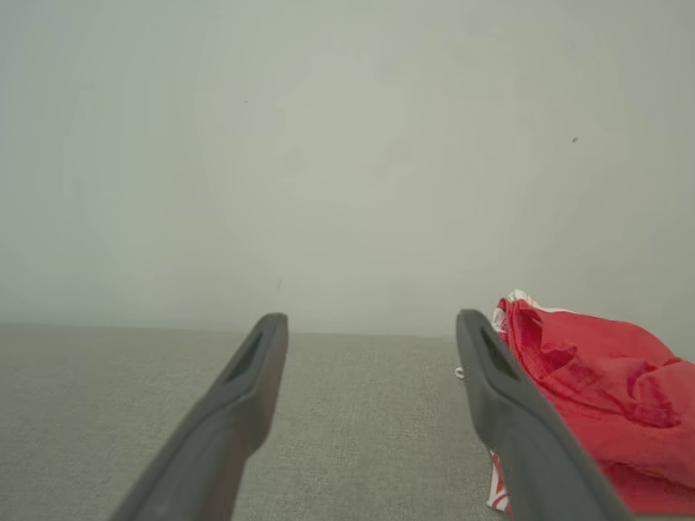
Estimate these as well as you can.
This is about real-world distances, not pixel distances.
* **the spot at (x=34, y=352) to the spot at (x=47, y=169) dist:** 303mm
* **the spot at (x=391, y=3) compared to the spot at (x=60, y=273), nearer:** the spot at (x=391, y=3)
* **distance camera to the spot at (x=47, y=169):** 620mm
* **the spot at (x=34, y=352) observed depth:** 427mm
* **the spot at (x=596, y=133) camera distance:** 513mm
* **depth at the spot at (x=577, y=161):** 525mm
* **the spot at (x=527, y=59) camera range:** 505mm
